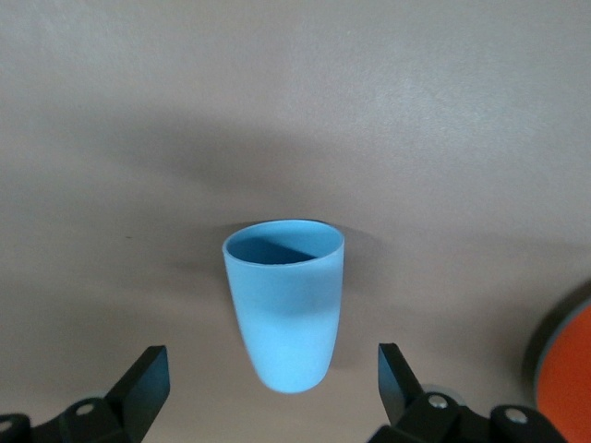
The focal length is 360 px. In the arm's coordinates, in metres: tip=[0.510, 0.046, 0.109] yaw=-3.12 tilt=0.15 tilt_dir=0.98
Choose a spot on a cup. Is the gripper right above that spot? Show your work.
Cup: pixel (287, 313)
Going straight down, the gripper lands at: (286, 301)
Gap right in the picture ≈ 0.000 m
Gap up in the picture ≈ -0.008 m
Picture right, in the arm's axes = (cos(yaw), sin(yaw)) = (cos(-3.12), sin(-3.12)) = (-1.000, -0.022)
Picture up, in the arm's axes = (-sin(yaw), cos(yaw)) = (0.022, -1.000)
Move = gap right × picture right + gap up × picture up = 0.000 × (-1.000, -0.022) + (-0.008) × (0.022, -1.000) = (0.000, 0.008) m
Goal = tip + move = (0.510, 0.046) + (0.000, 0.008) = (0.510, 0.054) m
Distance to move = √(0.000² + 0.008²) = 0.008 m
Lined up (within 0.02 m)? 0.008 < 0.02, so yes
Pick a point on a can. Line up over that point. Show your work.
Can: pixel (566, 375)
Going straight down, the gripper lands at: (286, 301)
Gap right in the picture ≈ 0.187 m
Gap up in the picture ≈ -0.064 m
Picture right, in the arm's axes = (cos(yaw), sin(yaw)) = (cos(-3.12), sin(-3.12)) = (-1.000, -0.022)
Picture up, in the arm's axes = (-sin(yaw), cos(yaw)) = (0.022, -1.000)
Move = gap right × picture right + gap up × picture up = 0.187 × (-1.000, -0.022) + (-0.064) × (0.022, -1.000) = (-0.188, 0.060) m
Goal = tip + move = (0.510, 0.046) + (-0.188, 0.060) = (0.322, 0.106) m
Distance to move = √((-0.188)² + 0.060²) = 0.197 m
Lined up before the move (within 0.02 m)? 0.197 ≥ 0.02, so no
